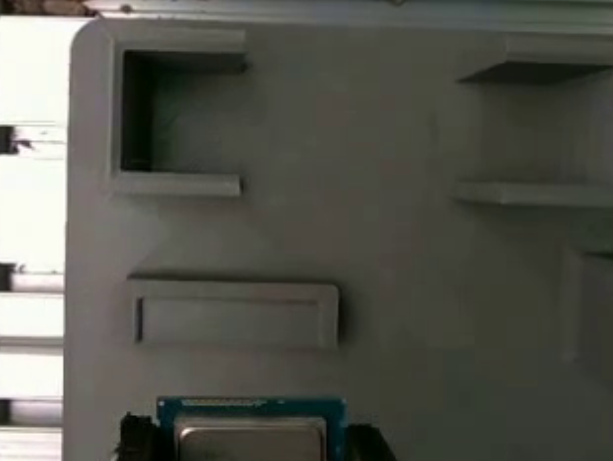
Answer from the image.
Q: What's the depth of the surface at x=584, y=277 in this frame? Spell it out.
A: twenty-three centimetres
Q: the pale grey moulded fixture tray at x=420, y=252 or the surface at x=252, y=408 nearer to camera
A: the surface at x=252, y=408
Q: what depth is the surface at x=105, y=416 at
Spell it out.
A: twenty-two centimetres
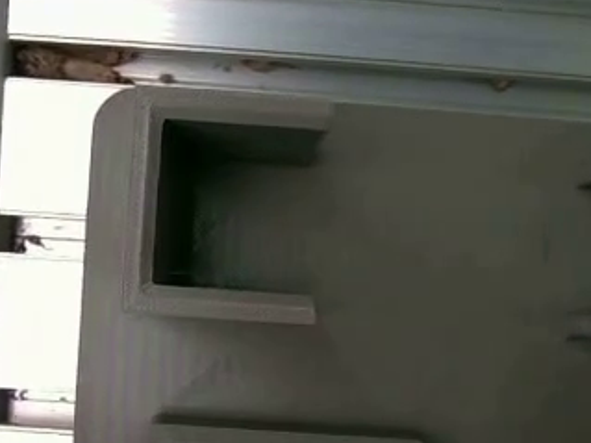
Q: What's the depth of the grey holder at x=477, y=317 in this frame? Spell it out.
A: sixteen centimetres
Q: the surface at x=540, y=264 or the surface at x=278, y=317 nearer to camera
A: the surface at x=278, y=317
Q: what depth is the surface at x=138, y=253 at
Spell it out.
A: twelve centimetres
